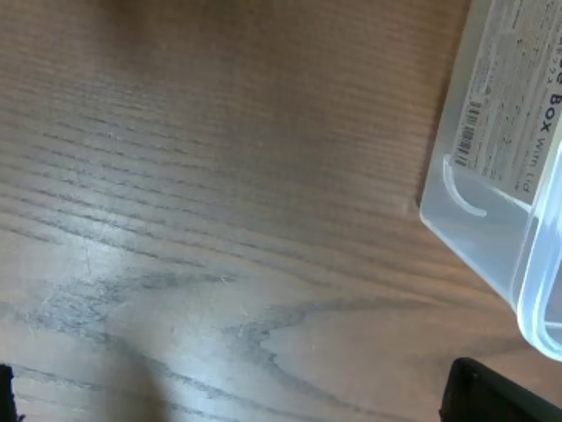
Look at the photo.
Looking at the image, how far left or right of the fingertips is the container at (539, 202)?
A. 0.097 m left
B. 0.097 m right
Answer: B
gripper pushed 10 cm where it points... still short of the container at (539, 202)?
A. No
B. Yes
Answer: A
